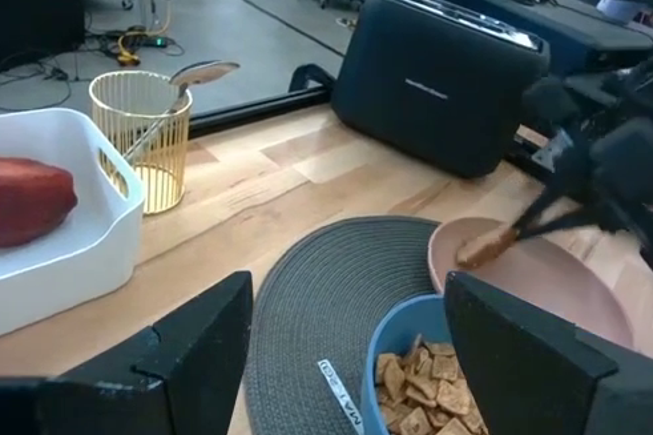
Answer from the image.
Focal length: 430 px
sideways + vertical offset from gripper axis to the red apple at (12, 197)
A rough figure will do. 22 centimeters to the left, 3 centimeters down
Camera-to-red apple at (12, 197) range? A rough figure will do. 29 centimeters
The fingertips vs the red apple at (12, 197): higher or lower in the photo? lower
